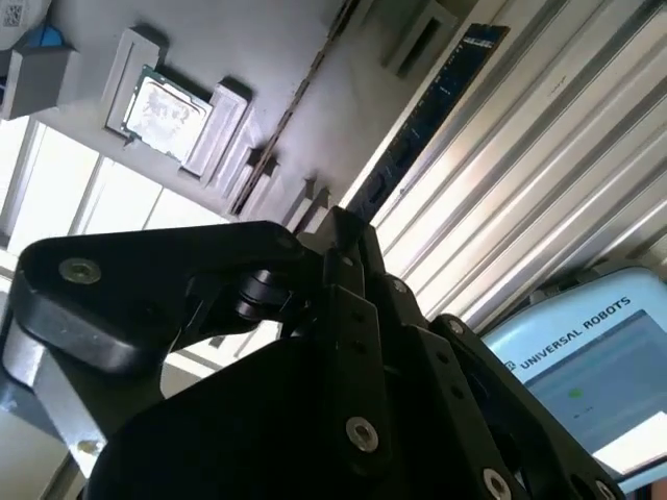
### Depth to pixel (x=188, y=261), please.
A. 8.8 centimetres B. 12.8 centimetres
A

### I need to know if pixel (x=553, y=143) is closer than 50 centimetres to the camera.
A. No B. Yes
B

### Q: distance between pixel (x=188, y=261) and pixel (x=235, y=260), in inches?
0.4 inches

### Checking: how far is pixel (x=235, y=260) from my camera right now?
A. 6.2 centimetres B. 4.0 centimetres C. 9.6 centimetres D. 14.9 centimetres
C

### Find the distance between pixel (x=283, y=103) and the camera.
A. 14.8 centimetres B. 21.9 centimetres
B

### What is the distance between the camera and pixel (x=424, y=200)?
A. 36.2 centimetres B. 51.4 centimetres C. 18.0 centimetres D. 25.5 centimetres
D

